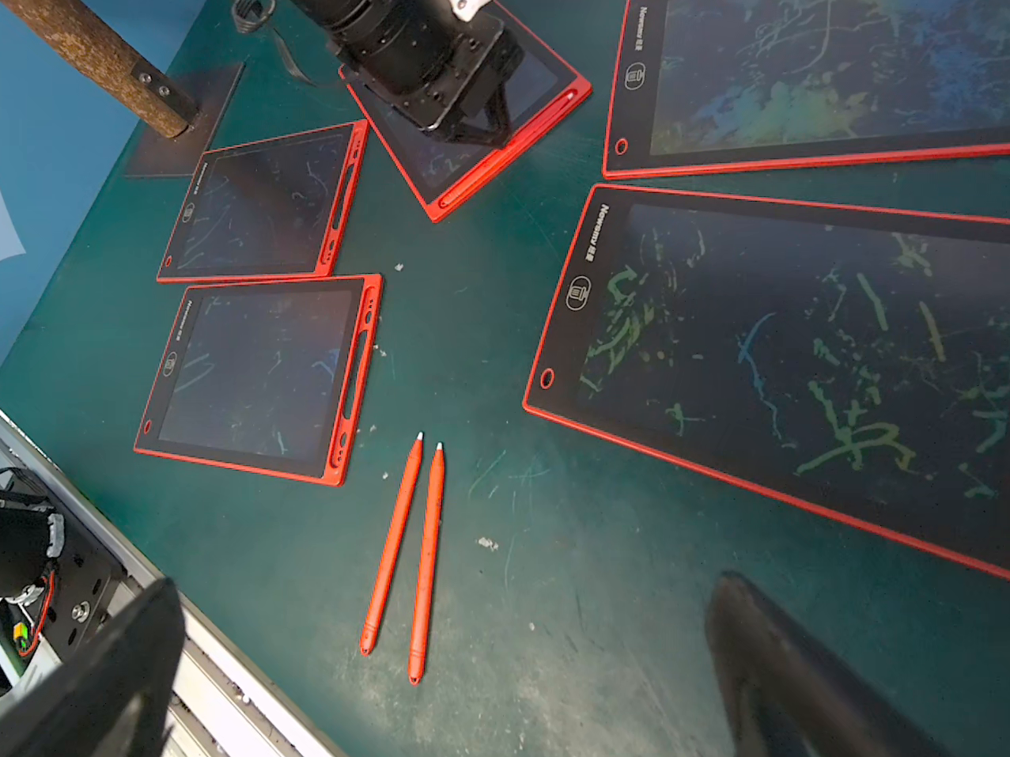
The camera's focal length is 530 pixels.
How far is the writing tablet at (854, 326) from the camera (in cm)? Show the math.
Real span ≈ 14.5 cm
Edge pixels: (797, 506), (892, 211)
Span in the image = √((892 - 797)² + (506 - 211)²) = 310 px
Distance = focal length × real span / span in the image = 530 × 14.5 / 310 = 24.8 cm
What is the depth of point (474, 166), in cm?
40.1
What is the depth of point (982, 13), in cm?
27.9
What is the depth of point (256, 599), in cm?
35.4
